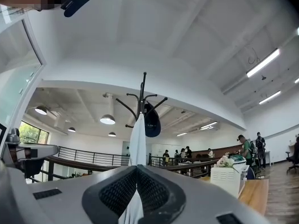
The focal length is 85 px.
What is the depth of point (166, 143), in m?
6.137
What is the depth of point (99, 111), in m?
4.681
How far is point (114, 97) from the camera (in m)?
3.874
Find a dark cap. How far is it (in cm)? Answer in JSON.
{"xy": [152, 121], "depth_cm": 65.6}
